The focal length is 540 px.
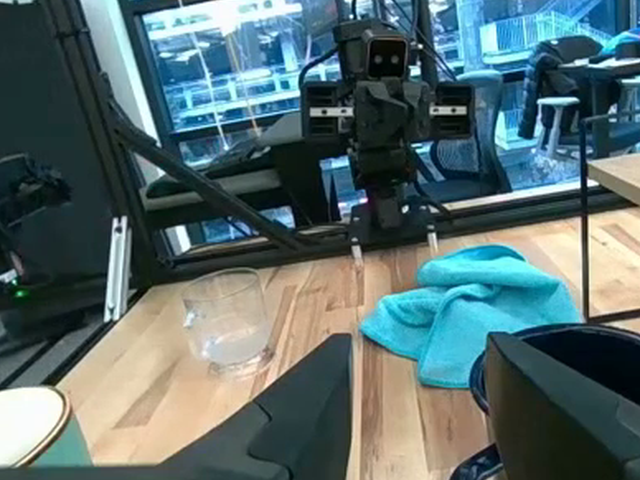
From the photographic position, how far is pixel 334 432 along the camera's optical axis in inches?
3.02

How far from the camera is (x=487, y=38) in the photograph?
3378 mm

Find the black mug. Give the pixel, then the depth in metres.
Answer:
(630,368), 0.269 metres

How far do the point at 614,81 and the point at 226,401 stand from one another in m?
2.652

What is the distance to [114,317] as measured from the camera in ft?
2.373

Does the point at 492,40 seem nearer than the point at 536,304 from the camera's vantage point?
No

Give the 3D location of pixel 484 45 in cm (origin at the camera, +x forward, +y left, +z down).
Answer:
(338.9, -105.9, -125.0)

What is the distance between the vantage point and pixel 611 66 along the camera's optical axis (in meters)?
2.278

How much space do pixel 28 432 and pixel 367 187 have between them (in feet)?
1.814

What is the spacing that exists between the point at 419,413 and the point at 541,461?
33.8cm

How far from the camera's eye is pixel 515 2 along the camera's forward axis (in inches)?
129.82

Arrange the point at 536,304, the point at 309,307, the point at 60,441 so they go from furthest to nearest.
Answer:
the point at 309,307
the point at 536,304
the point at 60,441

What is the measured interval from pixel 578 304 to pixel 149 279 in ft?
1.972

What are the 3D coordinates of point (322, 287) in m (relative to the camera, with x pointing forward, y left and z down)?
(0.683, -0.005, 0.062)

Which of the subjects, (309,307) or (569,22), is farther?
(569,22)

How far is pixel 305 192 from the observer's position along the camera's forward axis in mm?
1125

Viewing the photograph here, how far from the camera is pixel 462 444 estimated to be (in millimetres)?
351

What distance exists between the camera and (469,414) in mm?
379
